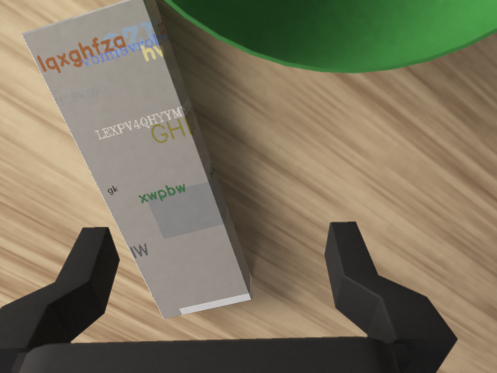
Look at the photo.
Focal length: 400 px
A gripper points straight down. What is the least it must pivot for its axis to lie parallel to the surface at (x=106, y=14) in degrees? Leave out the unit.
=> 90
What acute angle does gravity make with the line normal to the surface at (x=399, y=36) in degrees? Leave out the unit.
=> 72
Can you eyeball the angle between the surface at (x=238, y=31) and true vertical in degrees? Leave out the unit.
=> 10
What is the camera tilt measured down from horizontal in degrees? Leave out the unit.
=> 64
